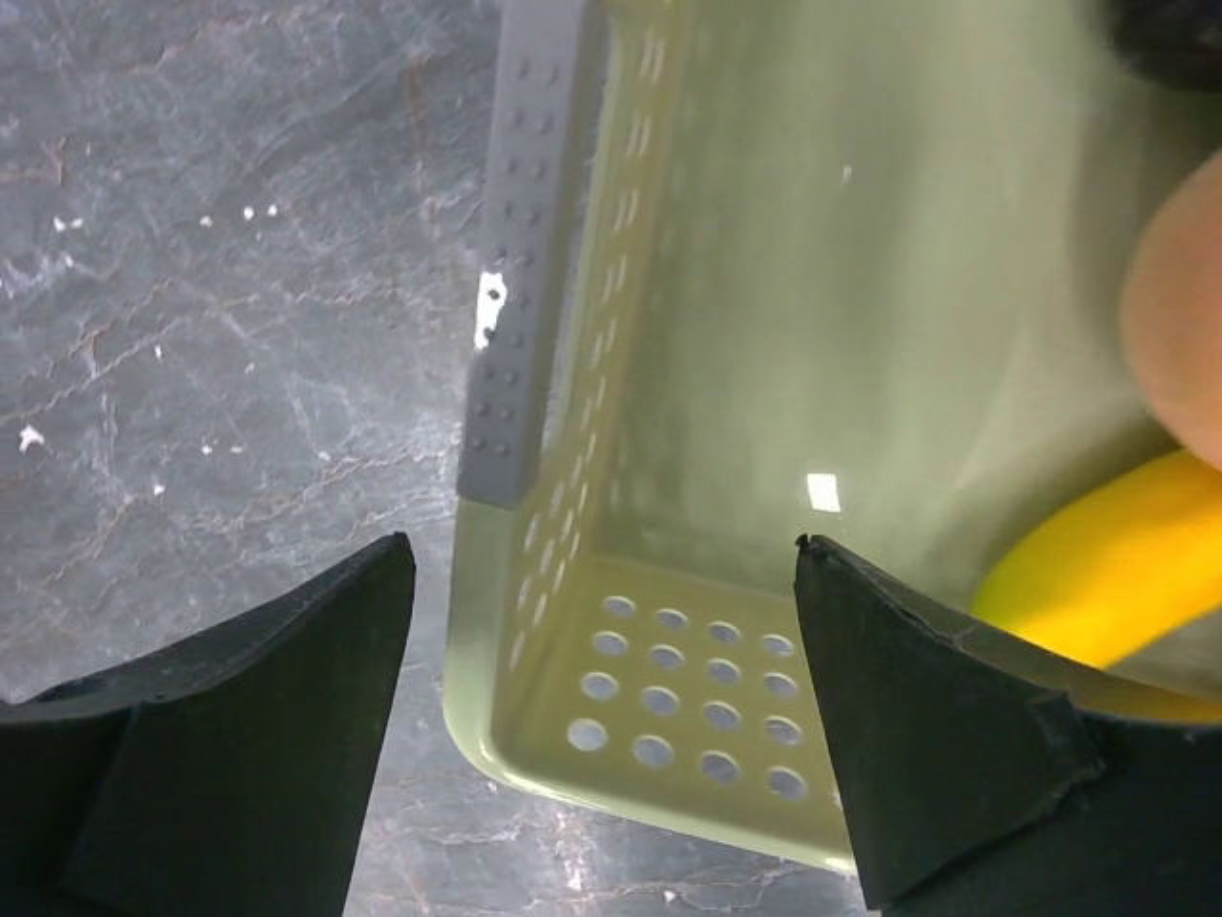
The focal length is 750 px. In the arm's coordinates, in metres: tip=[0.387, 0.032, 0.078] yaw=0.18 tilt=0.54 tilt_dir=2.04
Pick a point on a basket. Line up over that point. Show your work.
Basket: at (867, 211)
Going straight down, the gripper lands at: (641, 438)
Offset right in the image ~ 0.054 m
Offset up in the image ~ 0.061 m
Image right, in the arm's axes = (cos(yaw), sin(yaw)) = (cos(0.18), sin(0.18)) = (0.984, 0.179)
Image up, in the arm's axes = (-sin(yaw), cos(yaw)) = (-0.179, 0.984)
Move = offset right * image right + offset up * image up = 0.054 * (0.984, 0.179) + 0.061 * (-0.179, 0.984) = (0.042, 0.070) m
New position = tip + move = (0.387, 0.032) + (0.042, 0.070) = (0.429, 0.102) m
Length of the move = sqrt(0.042**2 + 0.070**2) = 0.082 m
Lined up already (within 0.02 m)? 0.082 >= 0.02, so no
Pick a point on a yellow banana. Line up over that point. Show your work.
Yellow banana: at (1121, 568)
Going straight down, the gripper lands at: (641, 438)
Offset right in the image ~ 0.117 m
Offset up in the image ~ -0.016 m
Image right, in the arm's axes = (cos(yaw), sin(yaw)) = (cos(0.18), sin(0.18)) = (0.984, 0.179)
Image up, in the arm's axes = (-sin(yaw), cos(yaw)) = (-0.179, 0.984)
Move = offset right * image right + offset up * image up = 0.117 * (0.984, 0.179) + (-0.016) * (-0.179, 0.984) = (0.118, 0.005) m
New position = tip + move = (0.387, 0.032) + (0.118, 0.005) = (0.505, 0.037) m
Length of the move = sqrt(0.118**2 + 0.005**2) = 0.118 m
Lined up already (within 0.02 m)? 0.118 >= 0.02, so no
